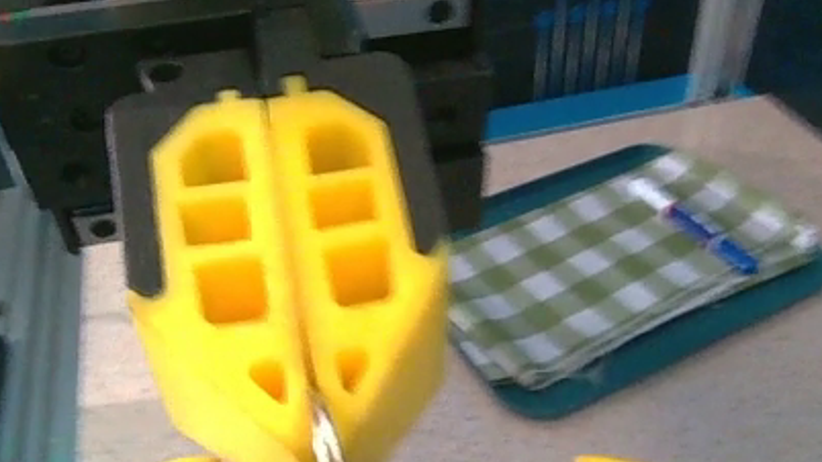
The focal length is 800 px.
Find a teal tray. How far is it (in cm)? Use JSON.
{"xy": [706, 326], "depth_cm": 58.2}
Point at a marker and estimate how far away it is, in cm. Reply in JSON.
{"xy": [712, 242], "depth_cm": 63.7}
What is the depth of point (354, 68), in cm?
14.3
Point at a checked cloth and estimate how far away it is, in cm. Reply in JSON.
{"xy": [557, 285], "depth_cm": 62.1}
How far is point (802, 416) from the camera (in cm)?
52.2
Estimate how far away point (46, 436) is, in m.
0.539
